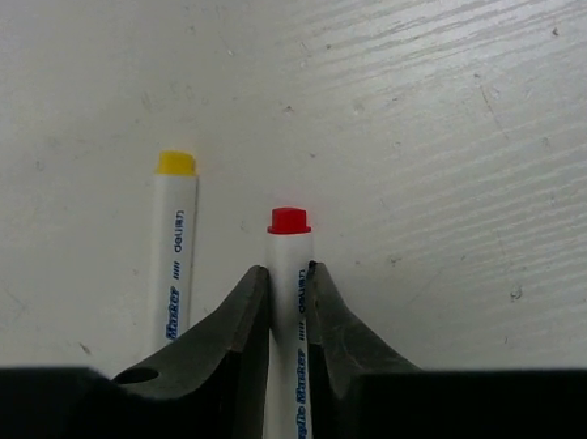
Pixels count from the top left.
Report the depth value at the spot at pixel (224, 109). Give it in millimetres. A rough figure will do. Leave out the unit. 153
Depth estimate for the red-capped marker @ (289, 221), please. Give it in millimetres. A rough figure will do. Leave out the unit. 150
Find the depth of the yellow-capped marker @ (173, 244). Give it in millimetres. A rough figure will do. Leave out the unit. 155
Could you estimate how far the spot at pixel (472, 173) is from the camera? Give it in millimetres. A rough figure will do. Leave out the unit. 141
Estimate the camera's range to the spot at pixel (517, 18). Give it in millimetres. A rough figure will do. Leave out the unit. 135
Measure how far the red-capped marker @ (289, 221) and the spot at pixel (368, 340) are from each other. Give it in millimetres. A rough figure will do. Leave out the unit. 64
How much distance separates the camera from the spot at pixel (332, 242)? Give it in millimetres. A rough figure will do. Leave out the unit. 150
